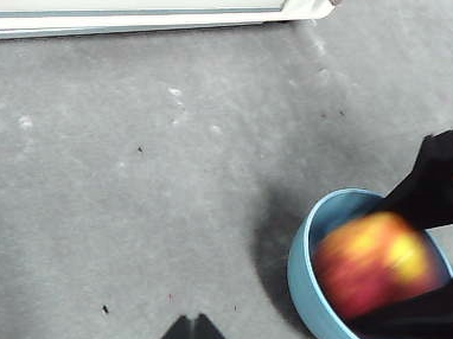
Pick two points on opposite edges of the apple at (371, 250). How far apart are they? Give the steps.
Real size ≈ 5.6 cm
Edges: (360, 219), (390, 302)
Size in pixels = √((390 - 360)² + (302 - 219)²) = 88 px
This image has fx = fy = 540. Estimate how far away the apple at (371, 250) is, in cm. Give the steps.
Distance from the camera = focal length × real size / size in pixels = 540 × 5.6 / 88 = 34.4 cm
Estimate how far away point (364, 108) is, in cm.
52.8
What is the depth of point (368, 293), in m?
0.333
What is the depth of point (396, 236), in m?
0.341
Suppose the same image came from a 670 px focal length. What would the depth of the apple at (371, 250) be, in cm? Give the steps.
Distance from the camera = focal length × real size / size in pixels = 670 × 5.6 / 88 = 42.6 cm
